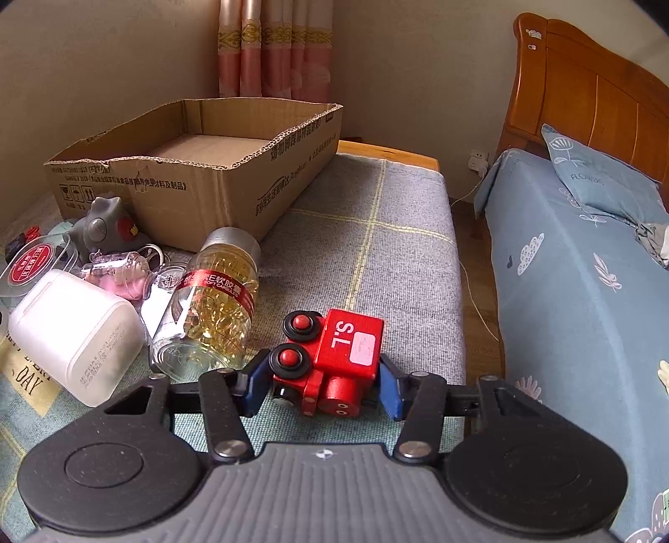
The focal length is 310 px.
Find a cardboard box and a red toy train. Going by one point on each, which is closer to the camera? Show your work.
Cardboard box: at (193, 168), depth: about 16.9 cm
Red toy train: at (326, 366), depth: about 12.2 cm
Depths: 12.2 < 16.9
Answer: red toy train
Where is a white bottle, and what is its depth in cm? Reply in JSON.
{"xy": [84, 334], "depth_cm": 12.1}
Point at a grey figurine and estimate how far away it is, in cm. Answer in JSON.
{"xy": [108, 229], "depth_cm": 18.7}
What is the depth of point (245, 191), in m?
0.188
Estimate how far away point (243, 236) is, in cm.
18.7
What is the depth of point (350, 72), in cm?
109.0
